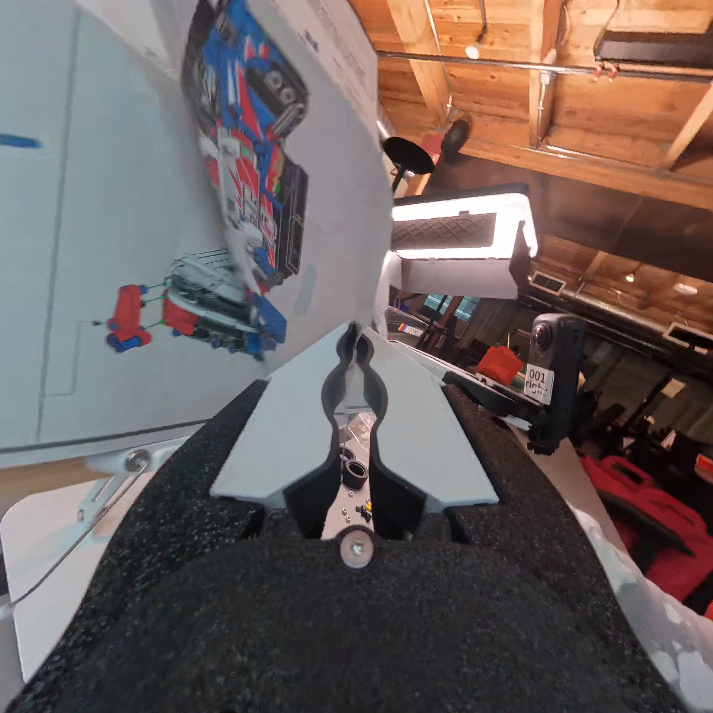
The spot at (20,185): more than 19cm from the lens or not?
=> nope
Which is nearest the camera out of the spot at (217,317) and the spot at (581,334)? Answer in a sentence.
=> The spot at (217,317) and the spot at (581,334) differ in depth, and the closer of them is the spot at (217,317).
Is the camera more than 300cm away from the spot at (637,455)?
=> yep
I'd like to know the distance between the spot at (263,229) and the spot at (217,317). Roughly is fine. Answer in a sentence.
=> The distance of the spot at (263,229) from the spot at (217,317) is about 6cm.
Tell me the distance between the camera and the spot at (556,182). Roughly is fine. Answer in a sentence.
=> The spot at (556,182) sits 348cm from the camera.
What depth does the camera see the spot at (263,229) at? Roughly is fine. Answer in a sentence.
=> The spot at (263,229) is at a depth of 17cm.
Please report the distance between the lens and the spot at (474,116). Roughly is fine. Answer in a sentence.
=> Relative to the camera, the spot at (474,116) sits at a depth of 384cm.
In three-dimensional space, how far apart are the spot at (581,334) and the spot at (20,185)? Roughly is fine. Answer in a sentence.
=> The spot at (581,334) and the spot at (20,185) sit about 35cm from each other.
